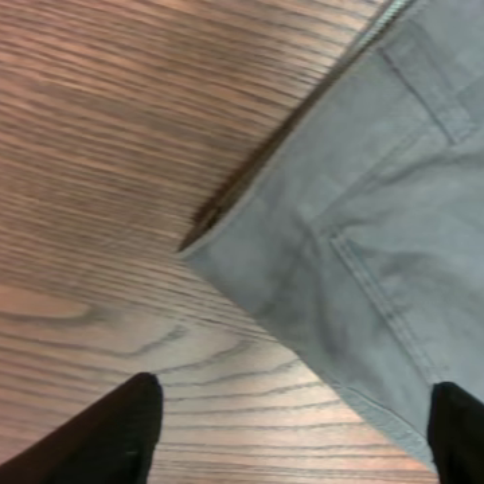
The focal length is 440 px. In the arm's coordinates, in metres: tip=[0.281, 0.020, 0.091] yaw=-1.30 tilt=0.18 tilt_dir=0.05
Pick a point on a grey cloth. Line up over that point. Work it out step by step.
Grey cloth: pixel (468, 239)
Spot straight below the gripper: (286, 255)
Error right in the image: about 0.082 m
Error up in the image: about 0.007 m
Image right, in the arm's axes = (cos(yaw), sin(yaw)) = (cos(-1.30), sin(-1.30)) = (0.267, -0.964)
Image up, in the arm's axes = (-sin(yaw), cos(yaw)) = (0.964, 0.267)
Move = error right * image right + error up * image up = 0.082 * (0.267, -0.964) + 0.007 * (0.964, 0.267) = (0.029, -0.077) m
Goal = tip + move = (0.281, 0.020) + (0.029, -0.077) = (0.310, -0.057) m
Length of the move = sqrt(0.029^2 + (-0.077)^2) = 0.082 m
Lined up before the move (within 0.02 m)? 0.082 >= 0.02, so no
